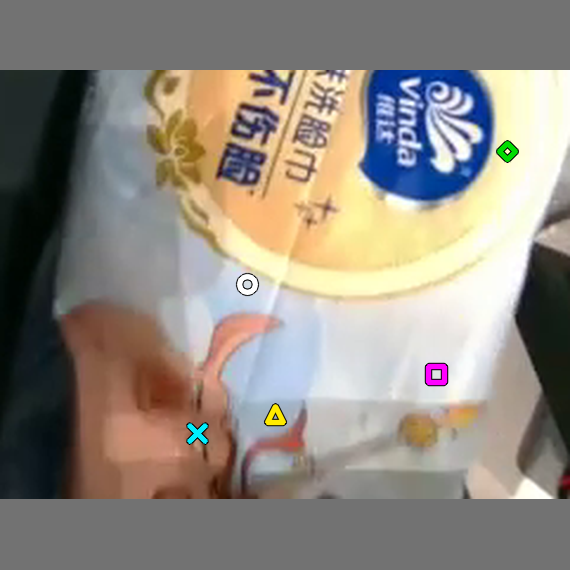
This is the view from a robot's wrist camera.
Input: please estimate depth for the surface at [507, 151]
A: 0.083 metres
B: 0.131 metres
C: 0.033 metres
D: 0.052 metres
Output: B
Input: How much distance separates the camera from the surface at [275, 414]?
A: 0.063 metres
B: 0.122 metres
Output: B
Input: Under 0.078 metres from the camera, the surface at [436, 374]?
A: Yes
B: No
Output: B
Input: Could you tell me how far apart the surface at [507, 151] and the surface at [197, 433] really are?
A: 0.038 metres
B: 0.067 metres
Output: B
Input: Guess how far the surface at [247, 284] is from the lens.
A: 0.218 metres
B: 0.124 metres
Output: B
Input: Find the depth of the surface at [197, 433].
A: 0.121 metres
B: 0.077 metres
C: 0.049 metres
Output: A
